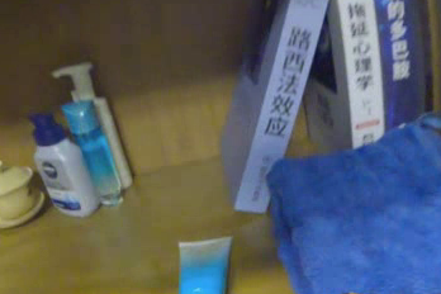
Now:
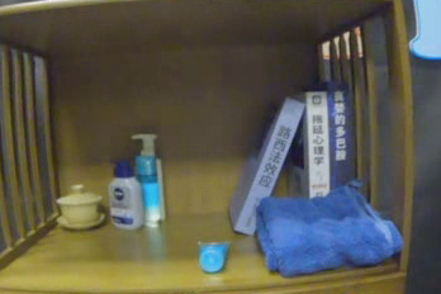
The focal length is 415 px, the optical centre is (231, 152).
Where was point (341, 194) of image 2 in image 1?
[410, 141]
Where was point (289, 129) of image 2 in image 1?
[308, 33]
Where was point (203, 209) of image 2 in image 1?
[184, 157]
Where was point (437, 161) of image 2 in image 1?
out of view
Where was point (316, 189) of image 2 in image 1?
[362, 130]
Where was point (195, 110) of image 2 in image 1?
[145, 14]
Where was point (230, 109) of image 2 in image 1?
[199, 4]
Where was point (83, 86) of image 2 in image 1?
out of view
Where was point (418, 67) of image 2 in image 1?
out of view
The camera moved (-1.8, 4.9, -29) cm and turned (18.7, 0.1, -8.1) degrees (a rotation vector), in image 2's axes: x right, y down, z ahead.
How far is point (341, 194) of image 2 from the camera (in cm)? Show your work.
Match in image 1: (410, 141)
Lens distortion: too large to triangulate
Estimated depth ≈ 60.8 cm
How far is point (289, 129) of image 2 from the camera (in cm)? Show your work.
Match in image 1: (308, 33)
Lens distortion: too large to triangulate
Estimated depth ≈ 64.7 cm
